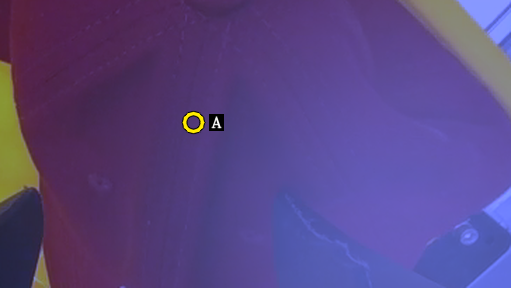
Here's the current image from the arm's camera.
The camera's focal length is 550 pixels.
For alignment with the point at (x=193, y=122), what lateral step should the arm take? Right by 1.0 centimeters
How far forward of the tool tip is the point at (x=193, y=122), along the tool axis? Approximately 1.1 centimeters
